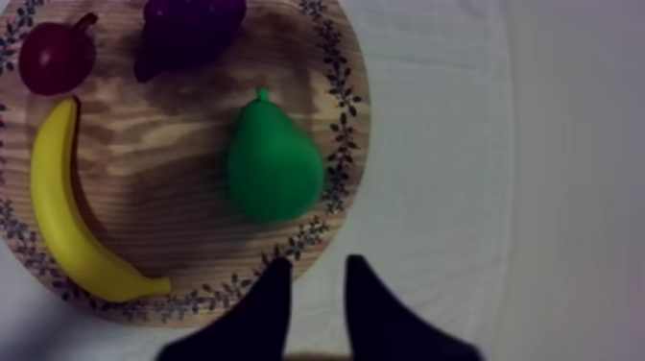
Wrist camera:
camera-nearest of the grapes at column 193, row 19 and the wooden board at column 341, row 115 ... the grapes
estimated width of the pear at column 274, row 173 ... 6.9 cm
